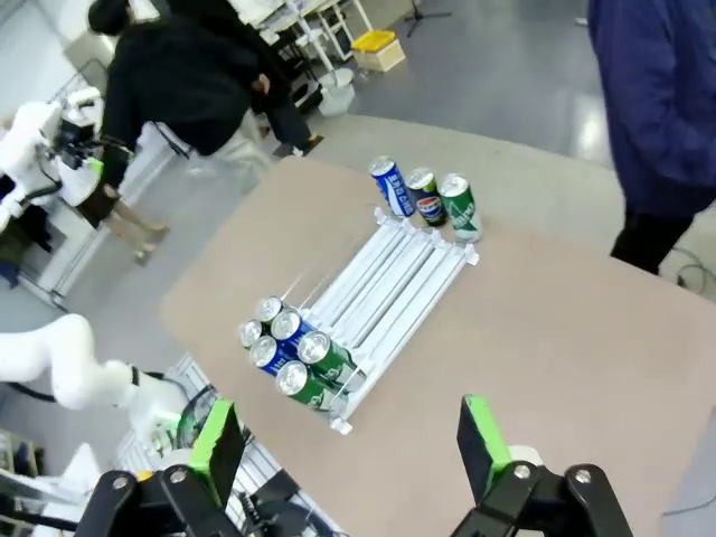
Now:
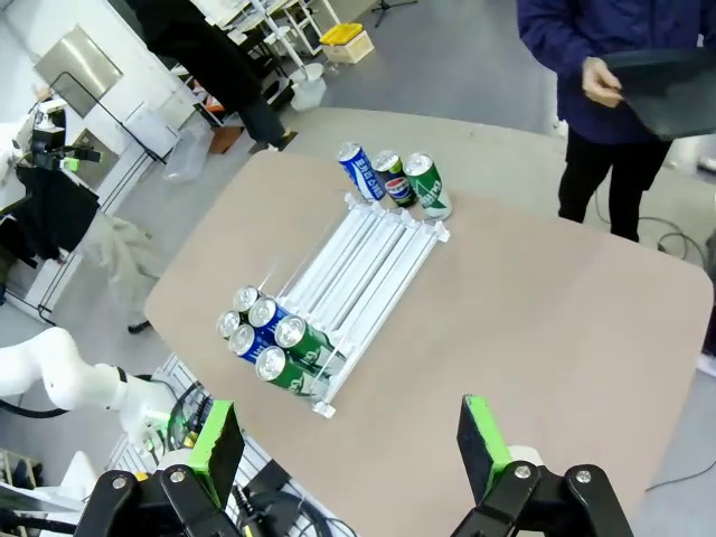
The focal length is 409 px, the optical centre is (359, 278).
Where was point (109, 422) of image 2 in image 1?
[117, 416]
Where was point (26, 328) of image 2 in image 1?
[37, 313]
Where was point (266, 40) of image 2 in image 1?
[298, 42]
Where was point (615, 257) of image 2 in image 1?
[642, 293]
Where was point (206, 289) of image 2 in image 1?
[226, 292]
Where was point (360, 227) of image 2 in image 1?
[389, 243]
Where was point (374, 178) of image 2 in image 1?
[405, 194]
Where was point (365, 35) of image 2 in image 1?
[397, 44]
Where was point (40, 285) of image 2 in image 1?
[54, 270]
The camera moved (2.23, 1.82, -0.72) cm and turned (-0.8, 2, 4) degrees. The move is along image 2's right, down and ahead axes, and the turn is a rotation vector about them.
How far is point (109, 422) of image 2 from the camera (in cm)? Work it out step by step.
In image 1: (117, 416)
Lens distortion: too large to triangulate
Depth ≈ 229.9 cm
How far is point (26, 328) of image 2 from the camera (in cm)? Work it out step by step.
In image 1: (37, 313)
Lens distortion: too large to triangulate
Depth ≈ 322.9 cm
